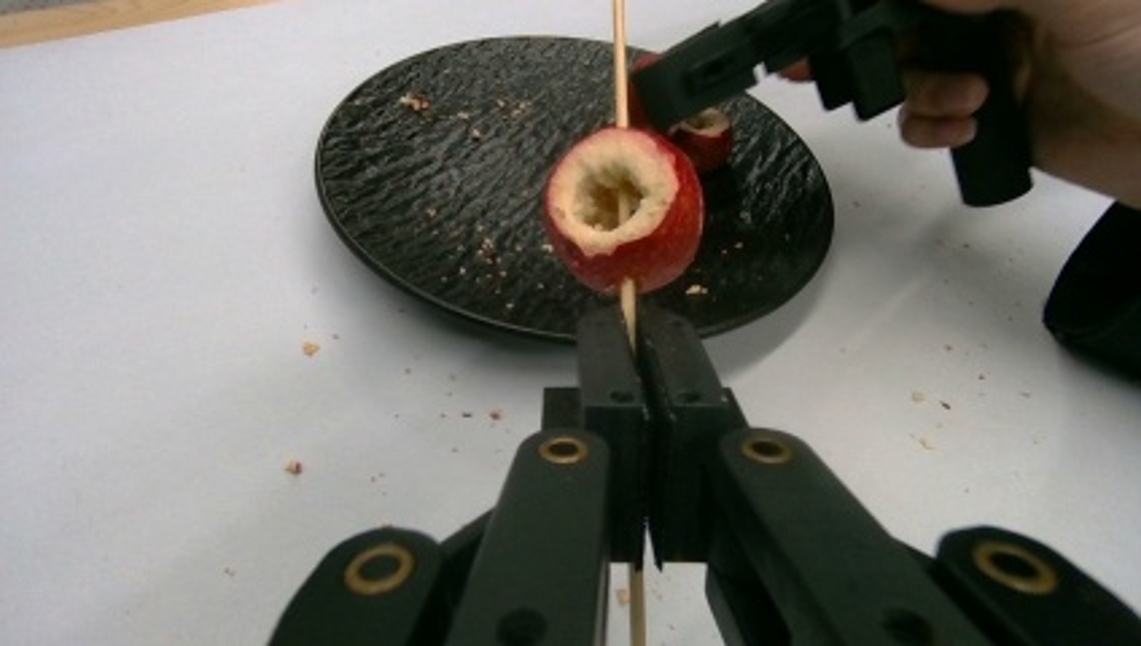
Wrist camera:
How much is the width of the cored red fruit located at (628, 162) (inches)? Digits only.
Answer:
1.0
Can you measure the black plate located at (434, 168) to the cored red fruit located at (628, 162) (inches)? Digits only.
Answer:
6.3
Which has the larger depth value, the black plate or the cored red fruit located at (628, 162)?
Answer:
black plate
